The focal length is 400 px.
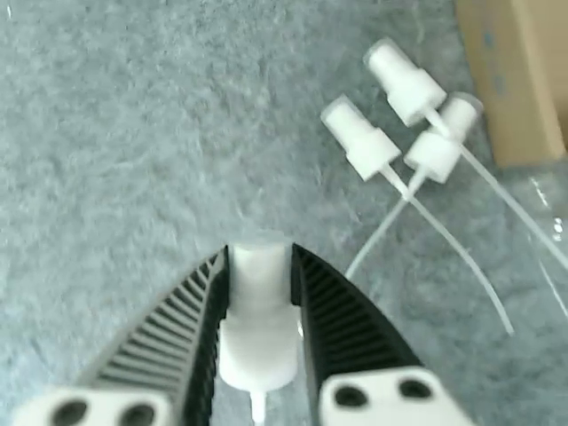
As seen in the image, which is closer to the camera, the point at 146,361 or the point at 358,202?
the point at 146,361

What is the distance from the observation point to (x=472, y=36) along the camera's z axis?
0.644 ft

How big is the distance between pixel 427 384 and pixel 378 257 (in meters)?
0.146

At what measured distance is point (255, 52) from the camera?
221 millimetres

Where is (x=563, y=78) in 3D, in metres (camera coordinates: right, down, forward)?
(0.147, -0.072, 0.210)

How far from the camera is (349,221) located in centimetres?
22.0

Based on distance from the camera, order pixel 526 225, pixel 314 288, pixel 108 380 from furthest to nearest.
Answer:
pixel 526 225 > pixel 314 288 > pixel 108 380

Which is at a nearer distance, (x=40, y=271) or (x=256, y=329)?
(x=256, y=329)

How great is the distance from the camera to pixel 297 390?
22.7 centimetres

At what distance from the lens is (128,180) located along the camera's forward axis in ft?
0.773

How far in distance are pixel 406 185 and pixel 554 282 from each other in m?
0.091

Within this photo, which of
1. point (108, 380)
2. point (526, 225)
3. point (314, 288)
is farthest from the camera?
point (526, 225)

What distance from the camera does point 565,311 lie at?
0.209 m

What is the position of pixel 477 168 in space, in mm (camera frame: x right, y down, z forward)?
(102, -25, 211)

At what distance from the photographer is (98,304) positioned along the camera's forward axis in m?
0.241

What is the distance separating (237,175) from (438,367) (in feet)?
0.501

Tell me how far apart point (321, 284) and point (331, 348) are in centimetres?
2.5

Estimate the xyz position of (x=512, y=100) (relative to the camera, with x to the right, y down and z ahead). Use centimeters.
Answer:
(10.1, -5.1, 17.7)

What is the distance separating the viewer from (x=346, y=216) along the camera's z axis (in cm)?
22.0

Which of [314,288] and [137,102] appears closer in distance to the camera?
[314,288]

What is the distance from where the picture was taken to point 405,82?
7.53 inches

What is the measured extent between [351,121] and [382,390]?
0.496 feet

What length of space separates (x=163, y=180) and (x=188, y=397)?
172mm
